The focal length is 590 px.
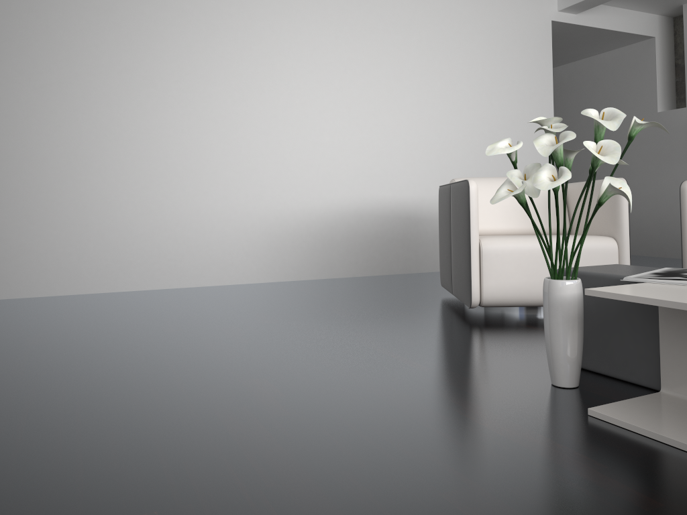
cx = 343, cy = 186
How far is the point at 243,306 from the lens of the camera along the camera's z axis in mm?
3232

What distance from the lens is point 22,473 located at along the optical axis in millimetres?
1187

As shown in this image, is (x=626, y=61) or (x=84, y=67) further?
(x=626, y=61)

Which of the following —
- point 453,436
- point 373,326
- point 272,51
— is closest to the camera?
point 453,436

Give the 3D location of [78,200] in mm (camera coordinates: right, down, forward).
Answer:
(-1693, 91, 3778)

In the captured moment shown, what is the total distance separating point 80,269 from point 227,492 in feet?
9.99

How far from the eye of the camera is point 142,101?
397cm

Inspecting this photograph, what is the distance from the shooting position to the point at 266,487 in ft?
3.66

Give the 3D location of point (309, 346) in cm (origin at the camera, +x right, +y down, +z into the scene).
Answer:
(-13, 61, 226)

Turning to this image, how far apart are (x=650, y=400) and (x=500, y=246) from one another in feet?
4.13

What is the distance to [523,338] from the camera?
2358 millimetres

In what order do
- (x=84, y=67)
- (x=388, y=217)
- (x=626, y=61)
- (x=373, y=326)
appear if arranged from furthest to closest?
(x=626, y=61) > (x=388, y=217) > (x=84, y=67) > (x=373, y=326)

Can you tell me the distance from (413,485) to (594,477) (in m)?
0.35

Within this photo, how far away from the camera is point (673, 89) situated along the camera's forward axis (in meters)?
6.17

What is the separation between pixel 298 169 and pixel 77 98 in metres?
1.56

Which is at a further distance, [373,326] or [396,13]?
[396,13]

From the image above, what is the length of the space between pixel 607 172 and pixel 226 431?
6.19 metres

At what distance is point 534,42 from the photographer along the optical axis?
5406 mm

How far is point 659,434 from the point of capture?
1.31 meters

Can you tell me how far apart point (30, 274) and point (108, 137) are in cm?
98

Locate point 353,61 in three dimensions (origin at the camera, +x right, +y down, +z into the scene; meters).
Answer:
(0.08, -0.98, 4.63)

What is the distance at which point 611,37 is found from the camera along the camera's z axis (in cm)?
607

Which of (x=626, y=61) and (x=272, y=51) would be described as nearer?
(x=272, y=51)
